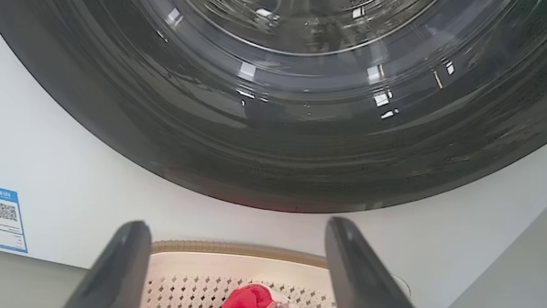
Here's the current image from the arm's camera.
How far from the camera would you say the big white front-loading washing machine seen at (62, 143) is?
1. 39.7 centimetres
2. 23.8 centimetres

1. 39.7 centimetres

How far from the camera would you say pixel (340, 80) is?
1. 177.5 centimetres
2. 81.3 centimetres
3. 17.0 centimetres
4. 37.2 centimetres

4. 37.2 centimetres

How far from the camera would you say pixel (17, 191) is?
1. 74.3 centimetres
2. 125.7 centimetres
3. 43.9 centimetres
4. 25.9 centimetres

3. 43.9 centimetres

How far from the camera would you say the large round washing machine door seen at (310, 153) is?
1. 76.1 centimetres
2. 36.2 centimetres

2. 36.2 centimetres

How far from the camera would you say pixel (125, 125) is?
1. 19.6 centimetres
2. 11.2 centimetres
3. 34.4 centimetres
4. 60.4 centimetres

3. 34.4 centimetres

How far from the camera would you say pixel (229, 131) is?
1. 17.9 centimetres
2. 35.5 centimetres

2. 35.5 centimetres

